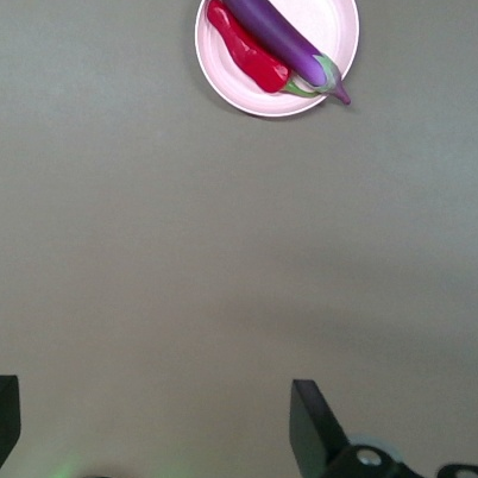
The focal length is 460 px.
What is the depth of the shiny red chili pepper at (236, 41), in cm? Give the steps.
Physical size ≈ 14.2 cm
Endpoints: (206, 11), (289, 92)
Size in the image = √((289 - 206)² + (92 - 11)²) = 116 px
Distance from the camera = focal length · physical size / size in the image = 460 · 14.2 / 116 = 56.3 cm
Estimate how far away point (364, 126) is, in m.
0.60
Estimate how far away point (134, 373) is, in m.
0.67
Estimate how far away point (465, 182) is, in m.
0.60
